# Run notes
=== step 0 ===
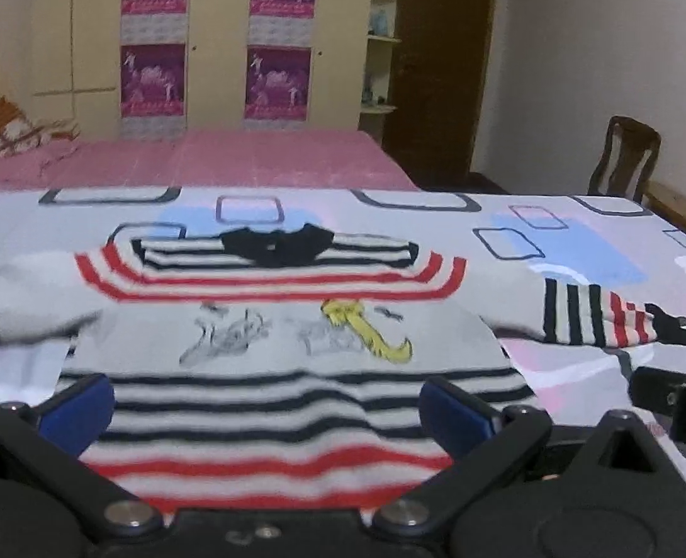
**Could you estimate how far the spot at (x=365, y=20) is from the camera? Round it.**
257 centimeters

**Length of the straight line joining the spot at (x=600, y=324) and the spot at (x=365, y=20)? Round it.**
260 centimeters

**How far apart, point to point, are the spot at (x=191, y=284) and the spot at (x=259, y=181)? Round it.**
112 centimeters

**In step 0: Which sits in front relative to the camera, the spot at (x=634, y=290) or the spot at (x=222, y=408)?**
the spot at (x=222, y=408)

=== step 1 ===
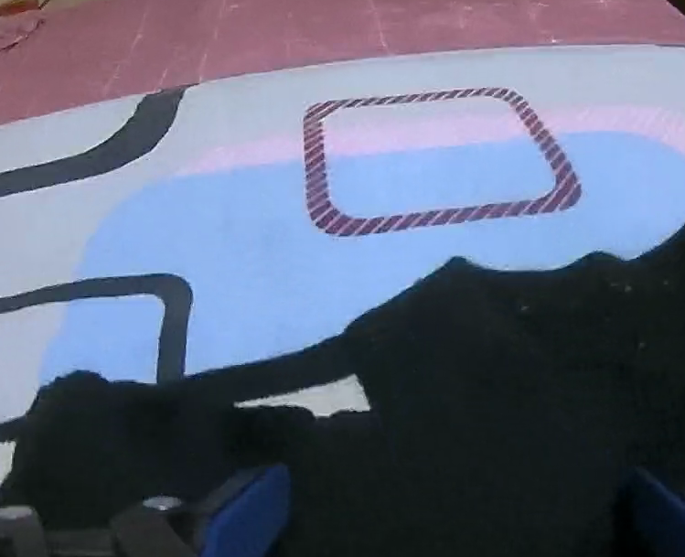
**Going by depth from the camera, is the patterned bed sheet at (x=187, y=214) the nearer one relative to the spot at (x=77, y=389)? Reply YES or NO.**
NO

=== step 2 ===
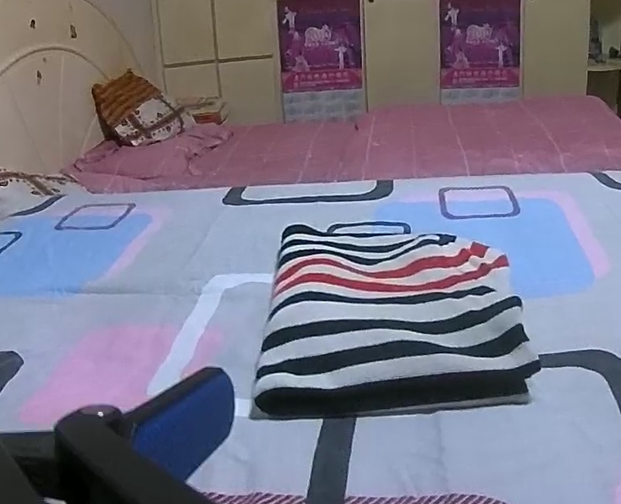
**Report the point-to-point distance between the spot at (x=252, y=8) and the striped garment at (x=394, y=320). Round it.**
258 centimeters

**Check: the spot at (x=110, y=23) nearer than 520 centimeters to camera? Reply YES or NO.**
YES

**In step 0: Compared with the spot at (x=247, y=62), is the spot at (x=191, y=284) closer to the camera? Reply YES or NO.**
YES

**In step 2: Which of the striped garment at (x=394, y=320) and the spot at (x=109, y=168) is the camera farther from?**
the spot at (x=109, y=168)

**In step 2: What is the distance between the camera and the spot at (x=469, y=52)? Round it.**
278 centimeters

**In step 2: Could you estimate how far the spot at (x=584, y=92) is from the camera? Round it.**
280 centimeters

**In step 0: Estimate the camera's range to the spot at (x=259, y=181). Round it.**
157 centimeters

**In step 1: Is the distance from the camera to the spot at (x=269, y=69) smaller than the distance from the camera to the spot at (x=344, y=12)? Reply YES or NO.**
YES

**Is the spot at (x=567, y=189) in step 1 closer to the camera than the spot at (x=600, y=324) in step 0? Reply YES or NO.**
YES

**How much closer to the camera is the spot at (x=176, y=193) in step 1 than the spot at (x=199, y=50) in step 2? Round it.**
261 centimeters

